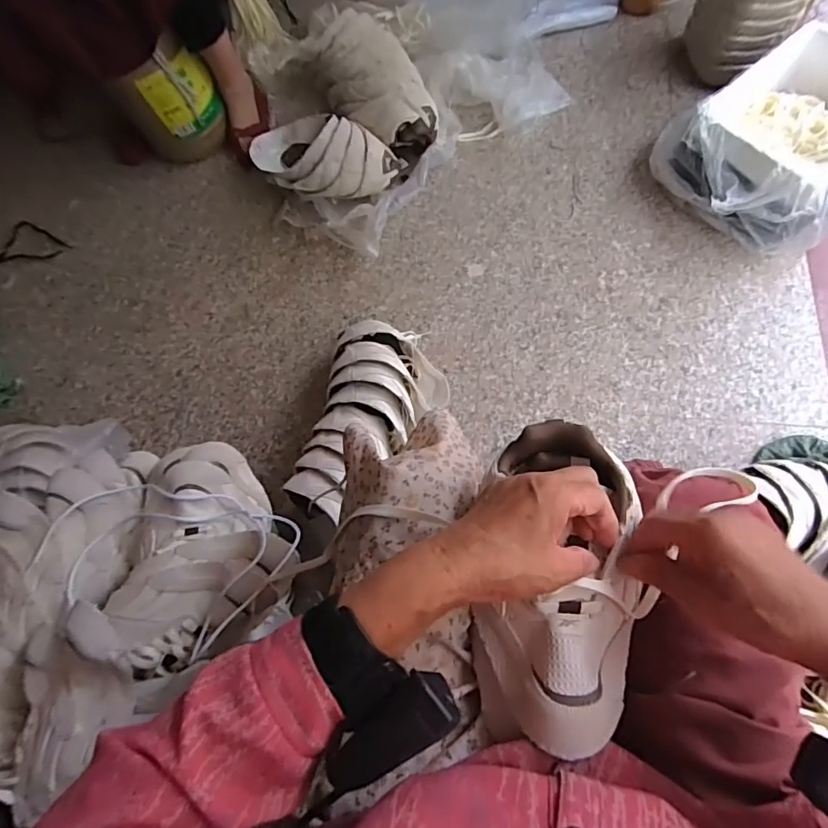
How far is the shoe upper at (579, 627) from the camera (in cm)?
37.2
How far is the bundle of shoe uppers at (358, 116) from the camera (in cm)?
101.3
